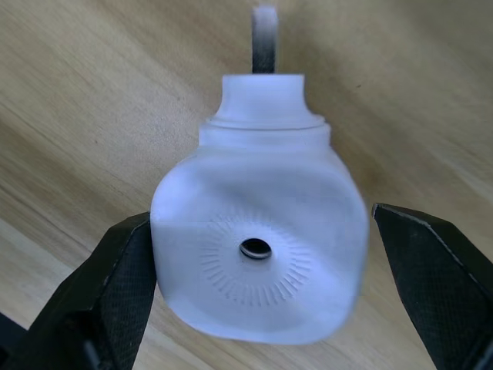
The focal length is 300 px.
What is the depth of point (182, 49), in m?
0.099
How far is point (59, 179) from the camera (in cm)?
11.9
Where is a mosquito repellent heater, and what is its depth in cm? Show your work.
Pixel: (258, 257)
Edges: (151, 235), (335, 153)
Apparent size = √((335 - 151)² + (235 - 153)²) = 201 px
Real size ≈ 5.4 cm
Distance from the camera = focal length · real size / apparent size = 300 · 5.4 / 201 = 8.1 cm
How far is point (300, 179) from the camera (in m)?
0.071
